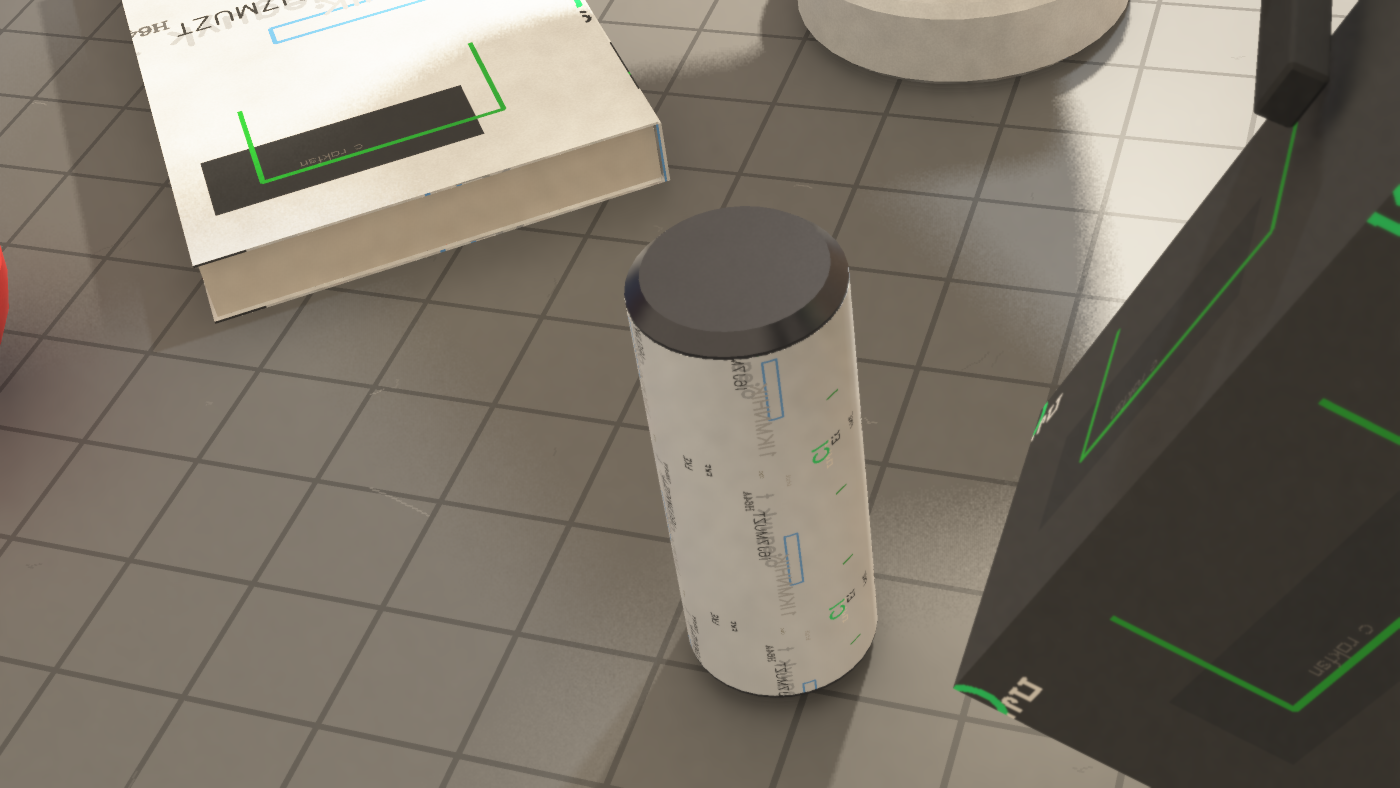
Tell me the depth offset from the can at (758, 444) to the spot at pixel (1242, 65). Tell me briefly.
About 25 centimetres further away.
How much distance lies between the spot at pixel (309, 69) and the can at (758, 444), point to point? Tell me briefly.
Around 35 centimetres, point to point.
What's the 3D distance the spot at pixel (306, 320) to the spot at pixel (1130, 266)? Tell me briefly.
Just about 28 centimetres.
Report the depth value at the spot at pixel (306, 320). Tell me briefly.
Estimated at 66 centimetres.
Looking at this photo, is the spot at pixel (291, 241) farther from the camera than the spot at pixel (1276, 565)?
yes
